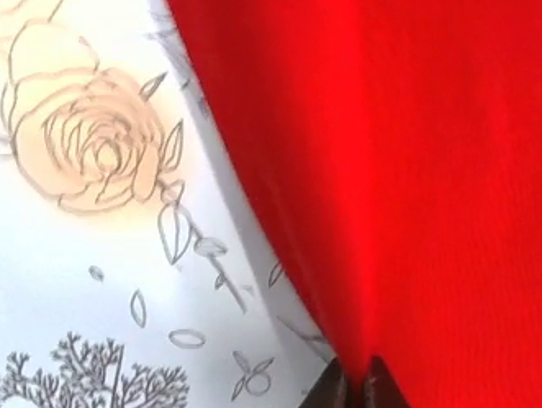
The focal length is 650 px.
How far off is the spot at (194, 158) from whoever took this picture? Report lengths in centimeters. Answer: The spot at (194, 158) sits about 12.8 cm away.
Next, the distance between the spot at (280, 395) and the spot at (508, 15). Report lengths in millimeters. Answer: Best guess: 95 mm.
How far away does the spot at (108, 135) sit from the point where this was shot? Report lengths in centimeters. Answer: Approximately 12.4 cm.
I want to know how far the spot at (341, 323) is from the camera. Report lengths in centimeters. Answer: I'd say 14.0 cm.
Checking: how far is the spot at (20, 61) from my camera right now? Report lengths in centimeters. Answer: The depth is 11.9 cm.
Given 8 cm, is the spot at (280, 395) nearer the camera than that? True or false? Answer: False.
